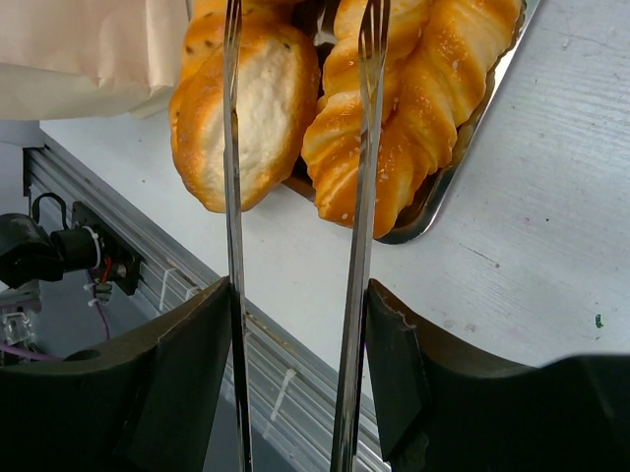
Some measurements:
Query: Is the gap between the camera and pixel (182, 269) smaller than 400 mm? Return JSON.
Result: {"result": false}
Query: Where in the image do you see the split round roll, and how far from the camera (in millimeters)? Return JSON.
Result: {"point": [252, 108], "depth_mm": 259}
